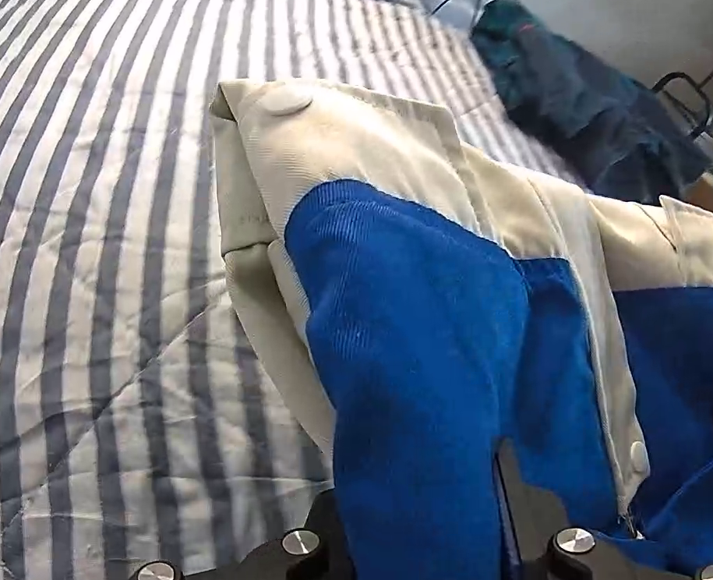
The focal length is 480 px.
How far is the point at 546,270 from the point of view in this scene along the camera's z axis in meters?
0.145

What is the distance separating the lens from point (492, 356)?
0.339ft

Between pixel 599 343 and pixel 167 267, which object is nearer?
pixel 599 343

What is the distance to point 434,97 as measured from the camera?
0.387 m

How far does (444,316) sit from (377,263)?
18 mm

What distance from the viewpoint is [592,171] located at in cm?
42.3

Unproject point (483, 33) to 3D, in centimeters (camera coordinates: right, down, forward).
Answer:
(14.3, -31.9, 51.7)

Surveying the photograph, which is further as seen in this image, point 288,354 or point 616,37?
point 616,37

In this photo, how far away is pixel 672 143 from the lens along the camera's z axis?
491 mm

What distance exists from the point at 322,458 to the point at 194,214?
0.125 m

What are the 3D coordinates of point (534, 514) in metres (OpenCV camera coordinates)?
(0.032, 0.041, 0.076)

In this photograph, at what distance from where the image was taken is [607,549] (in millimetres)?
62

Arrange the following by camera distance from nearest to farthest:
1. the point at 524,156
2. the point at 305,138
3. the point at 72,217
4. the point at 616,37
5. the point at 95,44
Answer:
1. the point at 305,138
2. the point at 72,217
3. the point at 95,44
4. the point at 524,156
5. the point at 616,37

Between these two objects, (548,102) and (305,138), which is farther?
(548,102)

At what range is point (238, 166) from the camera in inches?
4.97

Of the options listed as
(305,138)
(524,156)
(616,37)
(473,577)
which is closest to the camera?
(473,577)

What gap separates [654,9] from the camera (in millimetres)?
1595

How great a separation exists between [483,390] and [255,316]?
0.192 feet

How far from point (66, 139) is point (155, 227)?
0.082 m

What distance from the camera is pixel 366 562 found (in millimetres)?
68

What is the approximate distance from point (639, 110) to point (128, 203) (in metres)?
0.593

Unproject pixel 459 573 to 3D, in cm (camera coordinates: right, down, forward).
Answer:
(1.5, 4.6, 6.7)

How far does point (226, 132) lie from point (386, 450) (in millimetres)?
100
